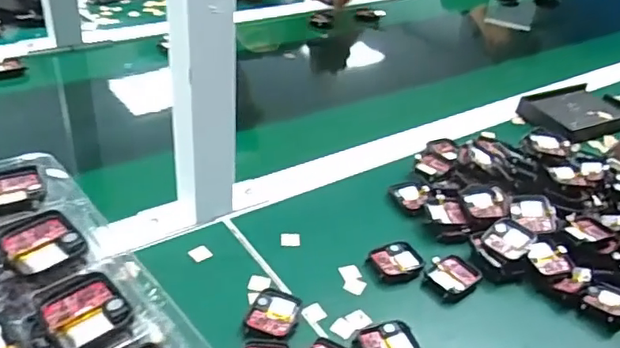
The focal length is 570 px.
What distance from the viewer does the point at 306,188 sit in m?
0.584

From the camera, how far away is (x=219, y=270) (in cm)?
48.4

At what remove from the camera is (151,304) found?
282 mm

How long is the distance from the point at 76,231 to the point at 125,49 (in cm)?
58.0

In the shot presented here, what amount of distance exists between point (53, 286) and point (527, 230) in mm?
395

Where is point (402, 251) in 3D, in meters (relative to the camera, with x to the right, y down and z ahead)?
(0.083, 0.069, 0.513)

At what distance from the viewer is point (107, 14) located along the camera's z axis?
0.937m

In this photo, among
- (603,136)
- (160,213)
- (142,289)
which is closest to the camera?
(142,289)

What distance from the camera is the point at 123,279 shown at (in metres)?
0.294

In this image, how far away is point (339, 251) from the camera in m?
0.515

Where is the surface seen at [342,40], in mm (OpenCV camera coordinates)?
(60, -243, 1047)

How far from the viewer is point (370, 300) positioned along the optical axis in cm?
47.3

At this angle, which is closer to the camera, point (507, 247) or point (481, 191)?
point (507, 247)

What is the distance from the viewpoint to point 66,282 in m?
0.292

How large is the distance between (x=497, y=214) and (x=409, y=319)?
0.488ft

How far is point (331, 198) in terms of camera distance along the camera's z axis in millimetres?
578

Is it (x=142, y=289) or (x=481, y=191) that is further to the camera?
(x=481, y=191)

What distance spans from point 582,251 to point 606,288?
36 millimetres

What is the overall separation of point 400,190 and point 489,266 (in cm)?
12.7

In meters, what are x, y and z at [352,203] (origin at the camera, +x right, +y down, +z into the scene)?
(0.042, 0.030, 0.576)

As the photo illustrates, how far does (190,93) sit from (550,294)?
1.127 feet

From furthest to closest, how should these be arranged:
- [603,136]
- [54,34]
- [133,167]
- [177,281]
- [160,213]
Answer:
1. [133,167]
2. [54,34]
3. [603,136]
4. [160,213]
5. [177,281]

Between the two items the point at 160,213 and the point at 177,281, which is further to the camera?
the point at 160,213
